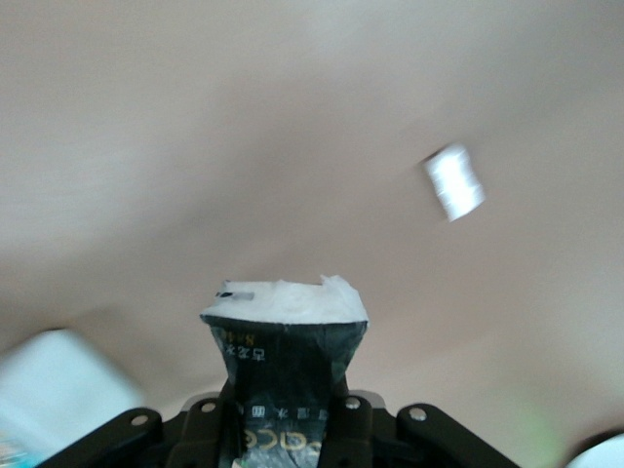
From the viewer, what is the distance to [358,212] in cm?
35.8

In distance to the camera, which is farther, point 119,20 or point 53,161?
point 53,161

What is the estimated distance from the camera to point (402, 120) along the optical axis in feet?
1.055

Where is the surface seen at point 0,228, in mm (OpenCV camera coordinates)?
(-305, -7, 363)

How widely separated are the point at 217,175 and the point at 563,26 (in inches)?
11.93

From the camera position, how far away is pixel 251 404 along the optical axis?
0.375ft

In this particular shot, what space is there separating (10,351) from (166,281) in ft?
0.715

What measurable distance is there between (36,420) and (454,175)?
45.3 cm

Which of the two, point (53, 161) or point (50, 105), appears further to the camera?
point (53, 161)

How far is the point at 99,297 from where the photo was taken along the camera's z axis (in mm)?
400

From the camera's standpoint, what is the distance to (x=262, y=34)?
29.0cm

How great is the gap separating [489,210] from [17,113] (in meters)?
0.426

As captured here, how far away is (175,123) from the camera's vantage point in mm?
320

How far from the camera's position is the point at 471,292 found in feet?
1.302

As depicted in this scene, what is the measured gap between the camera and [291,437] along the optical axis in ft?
0.376

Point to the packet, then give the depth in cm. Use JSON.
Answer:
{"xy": [285, 364], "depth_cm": 11.0}

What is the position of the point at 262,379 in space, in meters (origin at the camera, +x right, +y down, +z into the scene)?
(-0.015, 0.043, 0.112)

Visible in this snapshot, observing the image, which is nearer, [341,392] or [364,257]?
[341,392]
